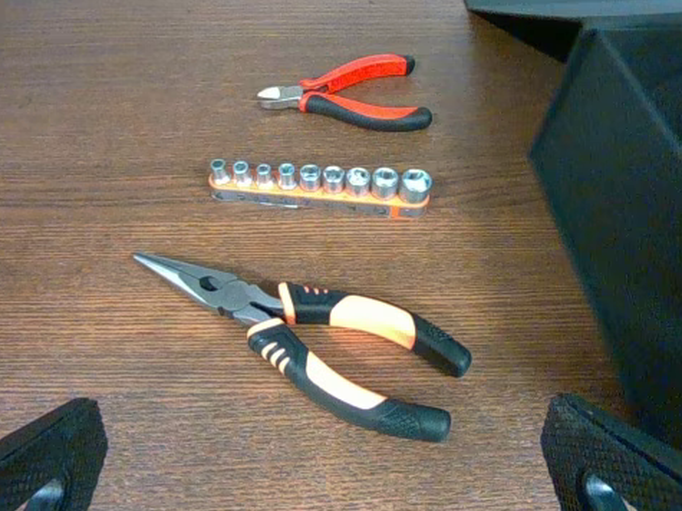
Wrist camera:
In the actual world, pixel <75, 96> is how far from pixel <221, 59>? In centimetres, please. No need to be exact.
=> Best guess: 10 centimetres.
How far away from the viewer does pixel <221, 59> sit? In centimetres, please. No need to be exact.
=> Estimated at 34 centimetres.
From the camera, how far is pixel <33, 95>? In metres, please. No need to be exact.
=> About 0.31 metres.
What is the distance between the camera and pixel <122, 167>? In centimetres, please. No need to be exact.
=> 28 centimetres.
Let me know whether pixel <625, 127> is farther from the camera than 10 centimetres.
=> Yes.
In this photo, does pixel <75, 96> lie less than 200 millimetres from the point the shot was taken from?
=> No.
